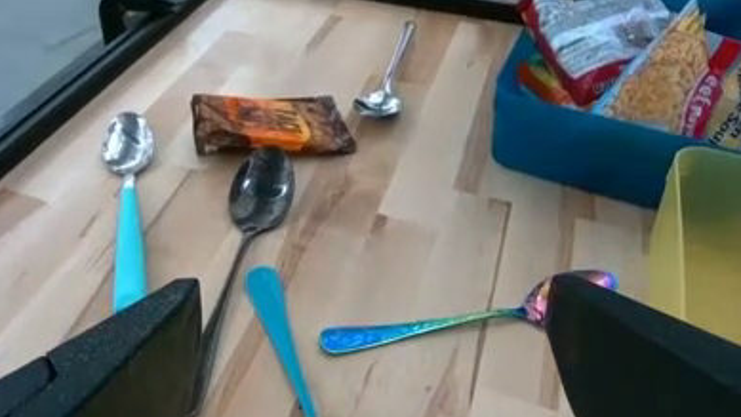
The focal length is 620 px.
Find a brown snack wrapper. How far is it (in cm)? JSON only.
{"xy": [300, 124], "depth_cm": 49.2}
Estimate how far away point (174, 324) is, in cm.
9.1
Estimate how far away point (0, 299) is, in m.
0.373
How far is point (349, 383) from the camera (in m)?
0.333
